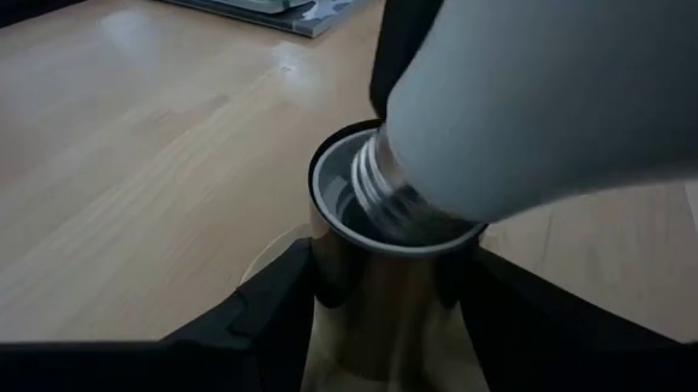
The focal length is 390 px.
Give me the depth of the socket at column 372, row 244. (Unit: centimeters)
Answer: approx. 7.4cm
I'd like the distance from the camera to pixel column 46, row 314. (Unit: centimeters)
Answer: approx. 13.7cm
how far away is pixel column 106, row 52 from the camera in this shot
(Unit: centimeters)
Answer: approx. 28.2cm
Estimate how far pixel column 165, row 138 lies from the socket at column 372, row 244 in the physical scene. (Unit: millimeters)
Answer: approx. 178mm
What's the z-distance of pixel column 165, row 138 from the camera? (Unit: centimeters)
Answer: approx. 21.2cm
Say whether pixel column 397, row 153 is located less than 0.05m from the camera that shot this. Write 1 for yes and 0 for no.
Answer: 0
